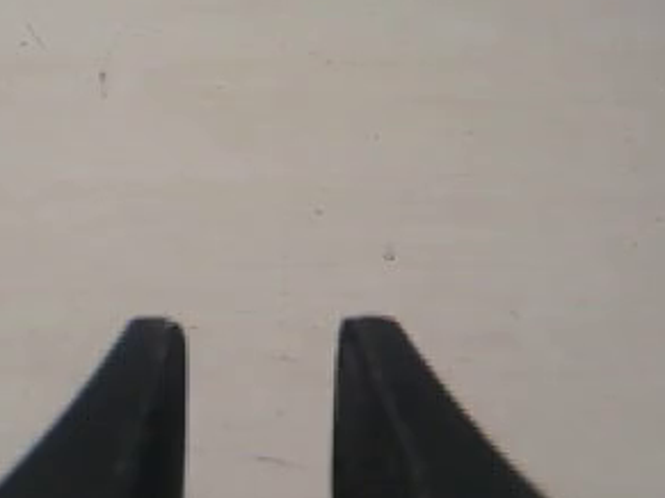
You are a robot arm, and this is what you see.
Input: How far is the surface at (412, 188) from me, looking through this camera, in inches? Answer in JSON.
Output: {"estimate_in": 18.0}
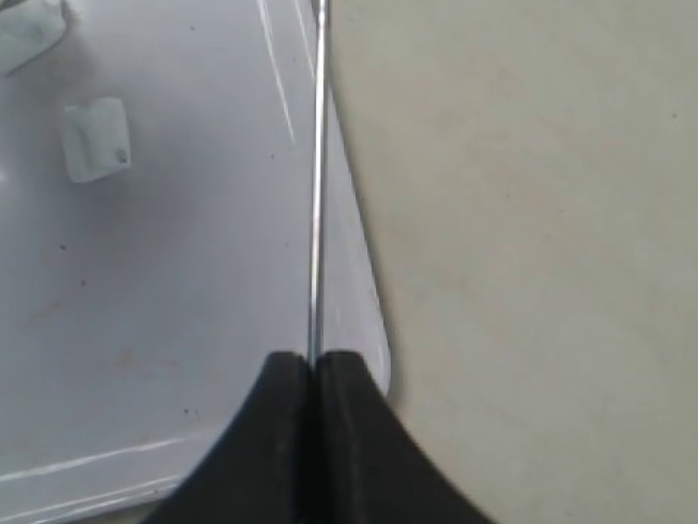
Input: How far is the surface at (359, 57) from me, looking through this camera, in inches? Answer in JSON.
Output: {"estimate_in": 10.9}
